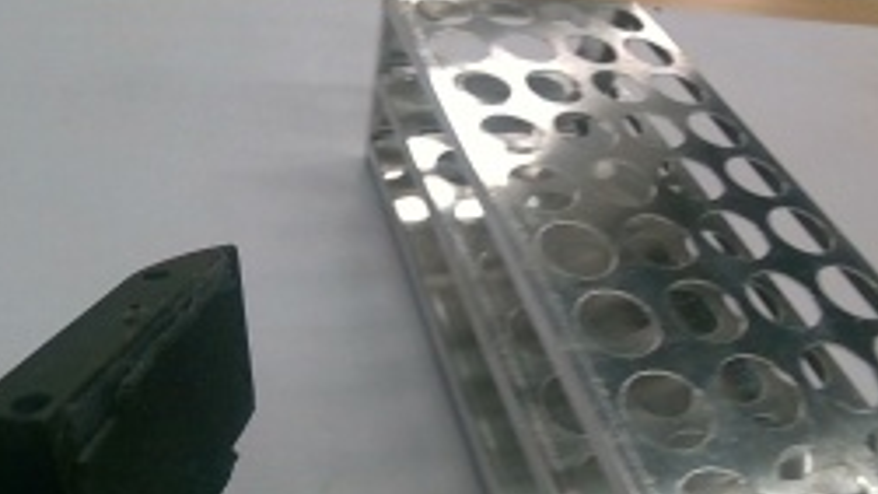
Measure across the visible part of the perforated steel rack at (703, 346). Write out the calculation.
Actual size ≈ 11.6 cm
Edge pixels: (487, 481), (856, 252)
Apparent size = √((856 − 487)² + (481 − 252)²) = 434 px
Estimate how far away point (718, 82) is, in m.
0.425
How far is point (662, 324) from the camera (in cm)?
16.9
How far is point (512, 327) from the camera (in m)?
0.191
